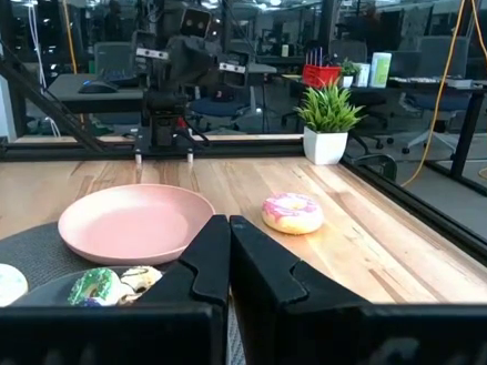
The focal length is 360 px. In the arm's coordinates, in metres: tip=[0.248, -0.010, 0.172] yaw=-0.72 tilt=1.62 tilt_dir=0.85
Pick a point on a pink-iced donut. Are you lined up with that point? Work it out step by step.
Pink-iced donut: pixel (293, 215)
Going straight down, the gripper lands: below the image
Gap right in the image: about 0.121 m
Gap up in the image: about 0.336 m
Image right, in the arm's axes = (cos(yaw), sin(yaw)) = (cos(-0.72), sin(-0.72)) = (0.752, -0.659)
Image up, in the arm's axes = (-sin(yaw), cos(yaw)) = (0.659, 0.752)
Move = gap right * image right + gap up * image up = 0.121 * (0.752, -0.659) + 0.336 * (0.659, 0.752) = (0.312, 0.173) m
Goal = tip + move = (0.248, -0.010) + (0.312, 0.173) = (0.560, 0.163) m
Length of the move = sqrt(0.312^2 + 0.173^2) = 0.357 m
Lined up (within 0.02 m)? 0.357 >= 0.02, so no
